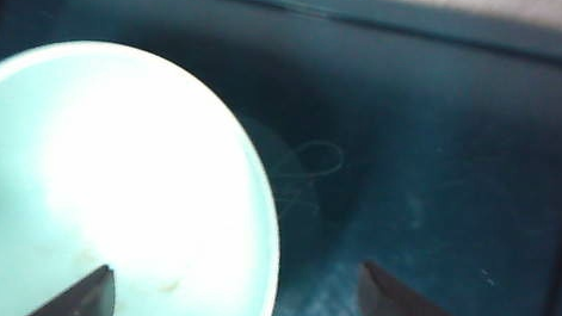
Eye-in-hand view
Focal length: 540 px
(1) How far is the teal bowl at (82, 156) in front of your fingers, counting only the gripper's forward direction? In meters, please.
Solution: About 0.092 meters along the axis.
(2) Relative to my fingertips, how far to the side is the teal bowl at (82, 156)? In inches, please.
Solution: Around 2.4 inches left.
